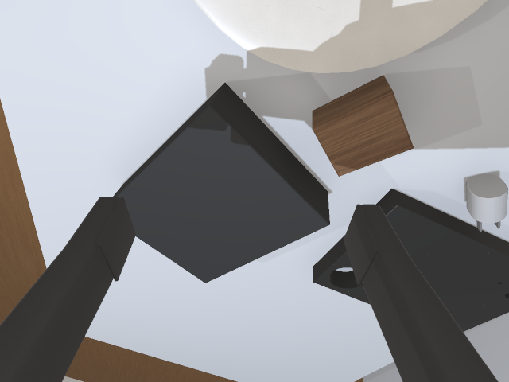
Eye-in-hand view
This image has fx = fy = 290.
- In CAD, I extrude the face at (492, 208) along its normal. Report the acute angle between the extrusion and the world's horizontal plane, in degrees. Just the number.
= 84
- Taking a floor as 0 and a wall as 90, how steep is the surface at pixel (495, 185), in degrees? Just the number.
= 90
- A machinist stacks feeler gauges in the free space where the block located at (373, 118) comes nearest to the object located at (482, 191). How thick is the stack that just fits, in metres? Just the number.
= 0.073
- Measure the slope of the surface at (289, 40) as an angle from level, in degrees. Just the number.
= 18
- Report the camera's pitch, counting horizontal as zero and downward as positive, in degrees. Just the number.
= 50
